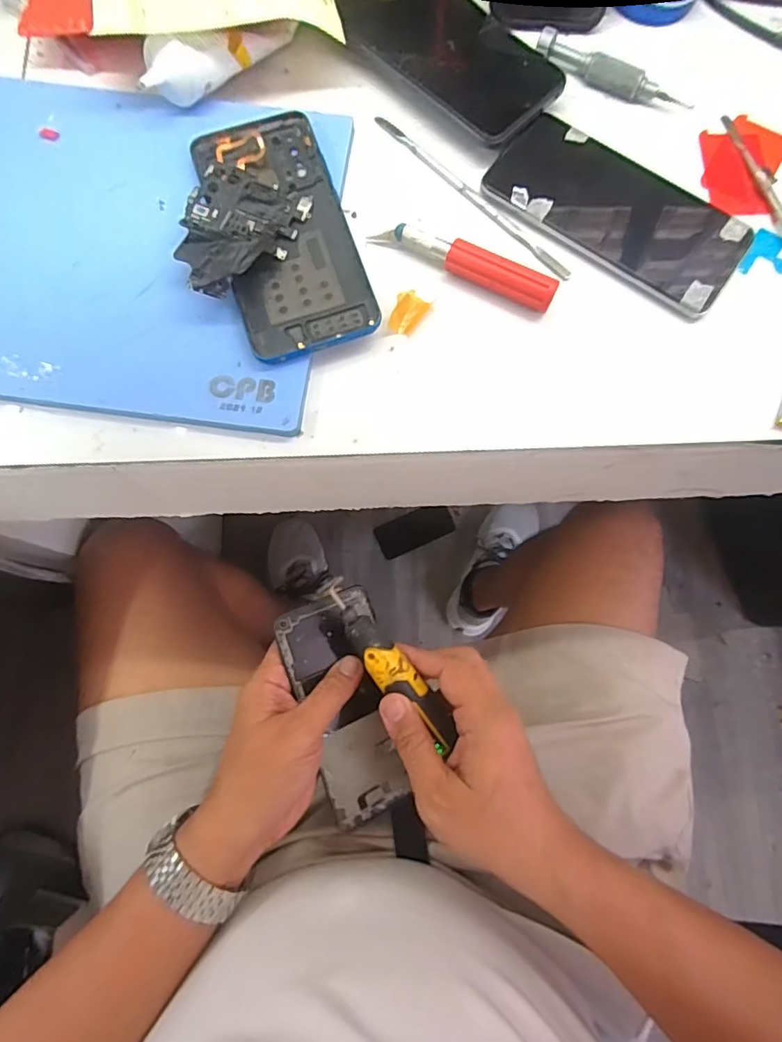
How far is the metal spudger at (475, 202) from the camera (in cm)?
33.8
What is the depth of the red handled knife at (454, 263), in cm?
31.8
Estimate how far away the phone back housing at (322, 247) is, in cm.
32.2
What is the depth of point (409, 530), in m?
1.052
